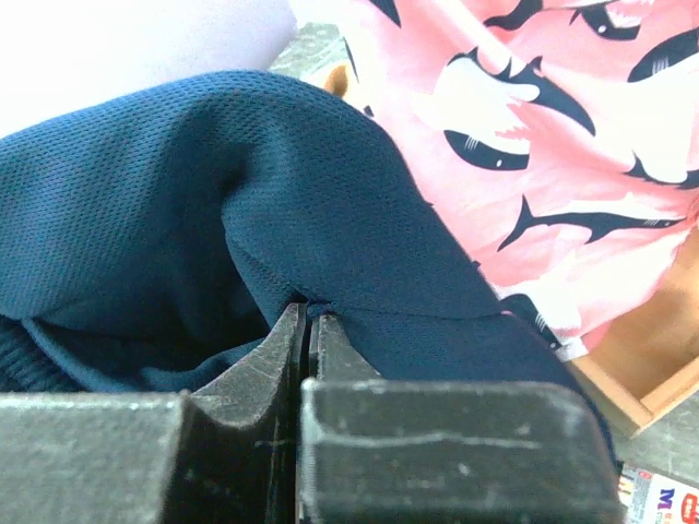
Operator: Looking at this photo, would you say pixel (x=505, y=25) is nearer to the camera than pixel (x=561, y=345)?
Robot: Yep
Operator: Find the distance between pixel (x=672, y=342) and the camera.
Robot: About 44.0 centimetres
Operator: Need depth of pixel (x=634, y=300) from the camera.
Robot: About 41.5 centimetres
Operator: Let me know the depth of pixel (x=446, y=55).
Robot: About 25.6 centimetres
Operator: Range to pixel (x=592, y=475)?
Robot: About 3.1 centimetres
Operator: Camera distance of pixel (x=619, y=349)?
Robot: About 44.9 centimetres
